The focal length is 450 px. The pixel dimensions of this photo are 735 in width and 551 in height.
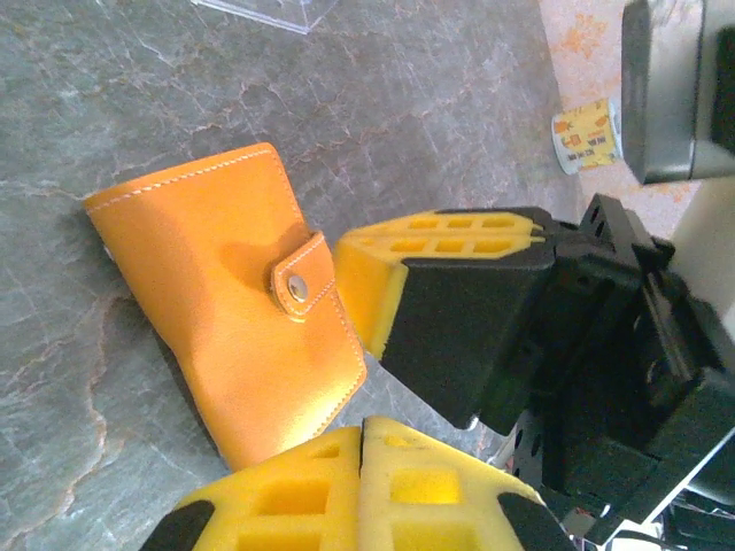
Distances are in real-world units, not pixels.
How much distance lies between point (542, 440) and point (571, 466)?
15 mm

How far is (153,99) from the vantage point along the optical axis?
0.516 feet

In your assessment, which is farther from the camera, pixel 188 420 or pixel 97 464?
pixel 188 420

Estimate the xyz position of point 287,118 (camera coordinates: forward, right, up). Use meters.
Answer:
(0.205, -0.034, 0.072)

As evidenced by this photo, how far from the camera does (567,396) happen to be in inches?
4.80

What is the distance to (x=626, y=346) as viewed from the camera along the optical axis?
0.368 ft

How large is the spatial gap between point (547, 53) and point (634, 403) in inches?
22.94

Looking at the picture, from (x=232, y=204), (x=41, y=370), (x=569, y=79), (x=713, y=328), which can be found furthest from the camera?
(x=569, y=79)

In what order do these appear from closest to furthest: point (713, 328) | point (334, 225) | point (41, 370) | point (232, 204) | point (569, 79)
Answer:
point (713, 328)
point (41, 370)
point (232, 204)
point (334, 225)
point (569, 79)

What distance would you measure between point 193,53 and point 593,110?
18.39 inches

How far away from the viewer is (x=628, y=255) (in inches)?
4.61

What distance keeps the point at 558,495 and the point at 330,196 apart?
0.157 meters

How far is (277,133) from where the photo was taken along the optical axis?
0.199 m

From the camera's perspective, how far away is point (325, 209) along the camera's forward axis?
0.215m

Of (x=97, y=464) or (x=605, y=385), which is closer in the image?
(x=605, y=385)

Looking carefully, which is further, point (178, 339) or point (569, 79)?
point (569, 79)

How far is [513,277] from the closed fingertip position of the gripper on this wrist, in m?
0.053

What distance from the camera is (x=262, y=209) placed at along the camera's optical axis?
0.514 feet

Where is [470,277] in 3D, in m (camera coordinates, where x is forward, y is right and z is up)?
(0.115, 0.027, 0.000)

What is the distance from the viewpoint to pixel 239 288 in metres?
0.145

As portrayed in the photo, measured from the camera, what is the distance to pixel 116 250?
128mm

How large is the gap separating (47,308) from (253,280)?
0.190 feet

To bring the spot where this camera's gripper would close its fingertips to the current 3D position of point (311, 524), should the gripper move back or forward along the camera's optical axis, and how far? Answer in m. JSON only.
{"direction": "back", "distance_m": 0.035}

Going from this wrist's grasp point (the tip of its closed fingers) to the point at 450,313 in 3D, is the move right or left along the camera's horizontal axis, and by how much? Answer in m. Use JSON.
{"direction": "right", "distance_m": 0.023}

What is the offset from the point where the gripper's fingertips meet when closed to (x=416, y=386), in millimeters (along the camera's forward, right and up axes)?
(42, 15, 2)

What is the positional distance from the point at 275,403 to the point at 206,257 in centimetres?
5.4

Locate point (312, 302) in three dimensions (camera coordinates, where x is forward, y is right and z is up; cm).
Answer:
(16.7, -1.8, -0.9)
